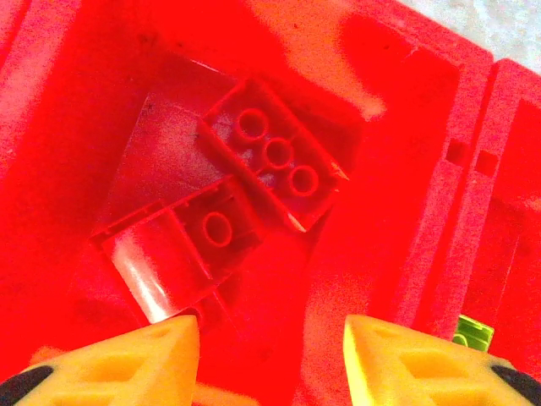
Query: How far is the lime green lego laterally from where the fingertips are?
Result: 10.0 cm right
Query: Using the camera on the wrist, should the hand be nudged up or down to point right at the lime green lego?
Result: down
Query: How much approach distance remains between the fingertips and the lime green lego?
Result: about 4.9 cm
